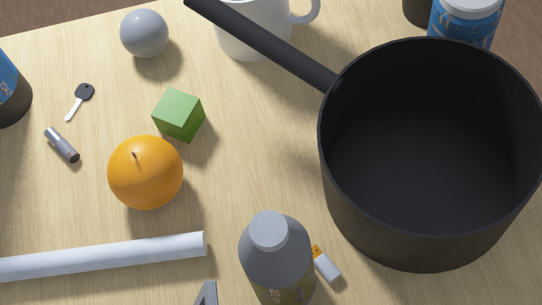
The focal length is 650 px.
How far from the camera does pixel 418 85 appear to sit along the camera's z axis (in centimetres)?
68.5

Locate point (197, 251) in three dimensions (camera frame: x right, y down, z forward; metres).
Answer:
(-0.072, 0.097, 0.645)

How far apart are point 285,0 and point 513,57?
107.6cm

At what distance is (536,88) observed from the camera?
1.567 meters

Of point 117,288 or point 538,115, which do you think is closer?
point 538,115

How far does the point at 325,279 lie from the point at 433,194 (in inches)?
5.53

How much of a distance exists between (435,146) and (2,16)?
1523 mm

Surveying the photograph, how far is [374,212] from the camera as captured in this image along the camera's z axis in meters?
0.661

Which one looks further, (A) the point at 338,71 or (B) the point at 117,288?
(A) the point at 338,71

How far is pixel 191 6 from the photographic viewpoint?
0.634 m

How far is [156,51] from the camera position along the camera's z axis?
0.753 m

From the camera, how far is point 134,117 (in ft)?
2.441

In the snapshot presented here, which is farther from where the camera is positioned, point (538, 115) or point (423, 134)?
point (423, 134)

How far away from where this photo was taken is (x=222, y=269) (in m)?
0.655

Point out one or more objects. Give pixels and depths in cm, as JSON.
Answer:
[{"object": "block", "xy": [178, 115], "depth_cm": 69.4}, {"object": "pot", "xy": [415, 143], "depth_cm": 69.0}, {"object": "key", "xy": [80, 97], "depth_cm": 75.9}, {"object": "plug", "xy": [325, 265], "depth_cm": 63.6}]

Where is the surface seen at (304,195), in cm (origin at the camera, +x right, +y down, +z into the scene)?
(3.5, 4.5, 68.1)

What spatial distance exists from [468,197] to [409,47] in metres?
0.163

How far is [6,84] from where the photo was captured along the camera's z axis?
28.07 inches
